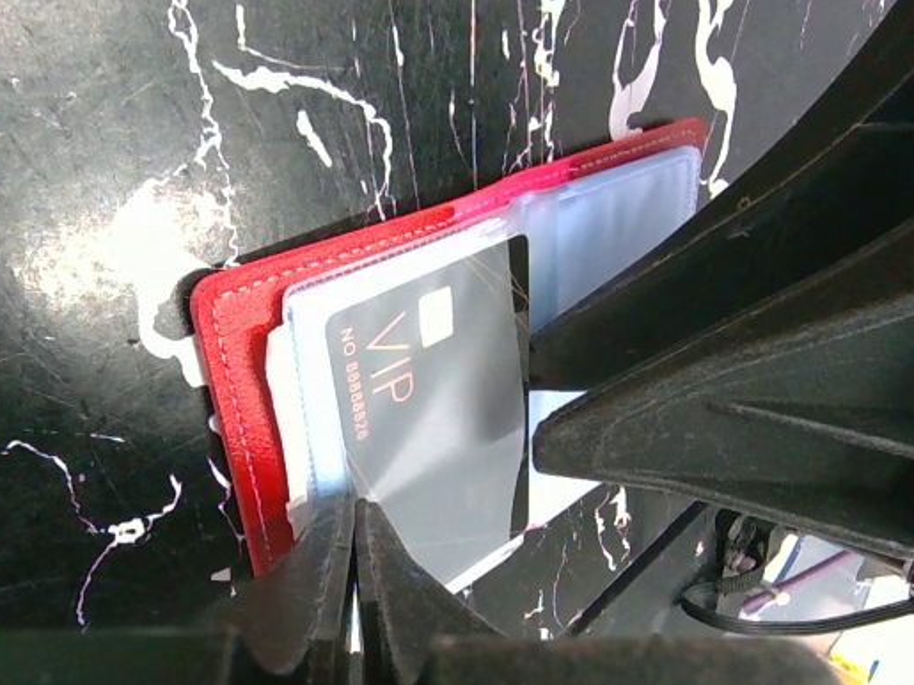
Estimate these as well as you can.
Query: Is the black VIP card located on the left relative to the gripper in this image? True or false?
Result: False
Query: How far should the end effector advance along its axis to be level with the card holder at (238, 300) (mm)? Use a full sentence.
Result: Ignoring sideways offset, the card holder at (238, 300) is ahead of the fingertips along the tool axis by 12mm.
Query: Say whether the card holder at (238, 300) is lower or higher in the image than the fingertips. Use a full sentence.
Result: The card holder at (238, 300) is higher in the image.
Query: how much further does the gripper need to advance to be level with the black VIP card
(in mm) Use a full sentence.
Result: Moving straight along its axis, the tool tip reaches the level of the black VIP card after 24mm.
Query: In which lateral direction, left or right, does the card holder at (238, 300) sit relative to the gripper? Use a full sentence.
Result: To line up with the card holder at (238, 300), the gripper must shift left.
